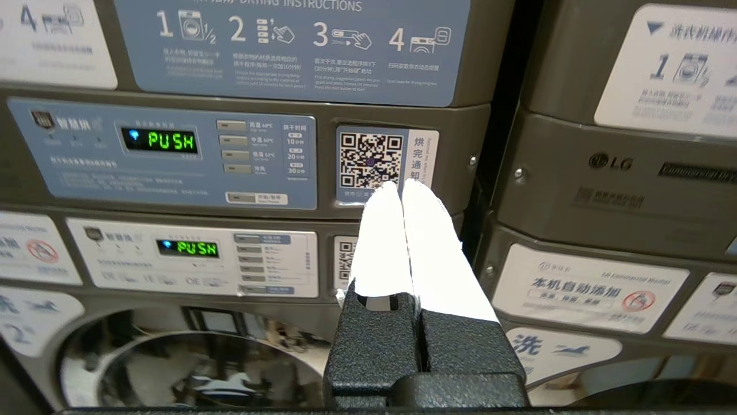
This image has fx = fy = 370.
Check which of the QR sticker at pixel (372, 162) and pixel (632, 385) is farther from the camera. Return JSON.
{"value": "pixel (632, 385)"}
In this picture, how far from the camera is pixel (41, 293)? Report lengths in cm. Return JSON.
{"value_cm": 48.0}
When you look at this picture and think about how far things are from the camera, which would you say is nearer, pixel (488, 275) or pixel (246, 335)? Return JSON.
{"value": "pixel (488, 275)"}
